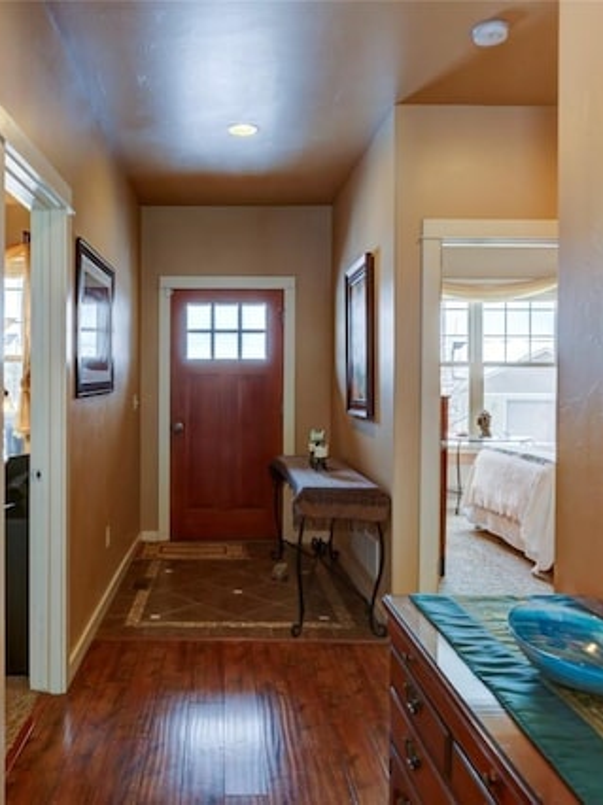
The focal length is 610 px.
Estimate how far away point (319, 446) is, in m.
4.07
